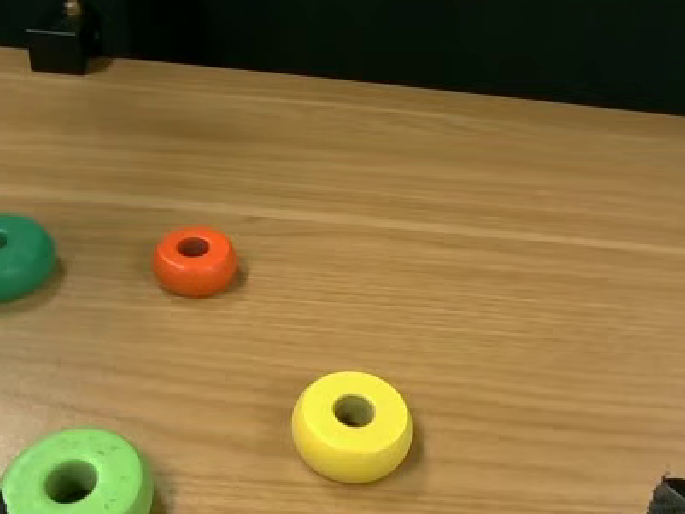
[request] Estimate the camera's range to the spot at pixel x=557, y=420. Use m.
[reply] About 0.302 metres from the camera.
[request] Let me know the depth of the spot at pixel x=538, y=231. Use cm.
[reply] About 43.0 centimetres from the camera.
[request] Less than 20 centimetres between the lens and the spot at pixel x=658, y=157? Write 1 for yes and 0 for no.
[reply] 0
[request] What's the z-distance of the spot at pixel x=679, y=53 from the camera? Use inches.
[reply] Its depth is about 26.3 inches.
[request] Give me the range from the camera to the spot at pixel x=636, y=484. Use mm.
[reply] Approximately 277 millimetres.
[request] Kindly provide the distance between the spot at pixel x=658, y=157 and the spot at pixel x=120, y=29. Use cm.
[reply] It's about 53.3 centimetres.
